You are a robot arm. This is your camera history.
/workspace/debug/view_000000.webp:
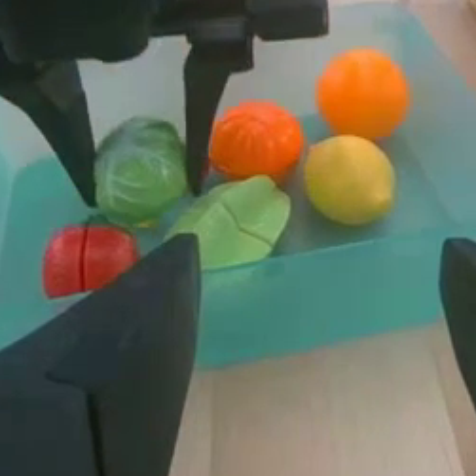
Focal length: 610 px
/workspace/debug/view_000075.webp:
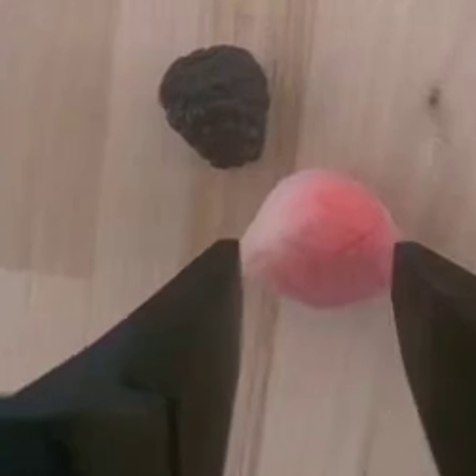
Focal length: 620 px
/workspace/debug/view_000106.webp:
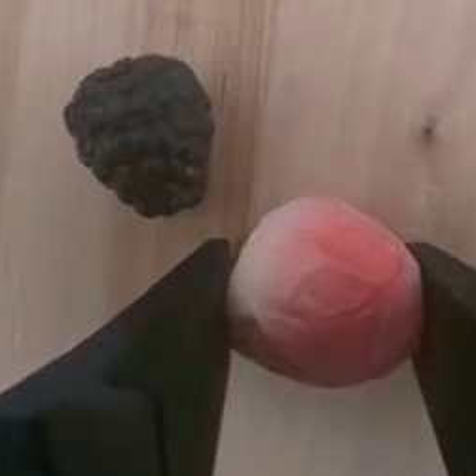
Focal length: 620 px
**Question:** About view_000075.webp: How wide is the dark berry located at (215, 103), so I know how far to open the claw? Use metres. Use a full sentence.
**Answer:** The span of the dark berry located at (215, 103) from edge to edge is 0.022 m.

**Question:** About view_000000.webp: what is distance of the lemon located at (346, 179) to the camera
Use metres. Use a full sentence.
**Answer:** The depth of the lemon located at (346, 179) is 0.294 m.

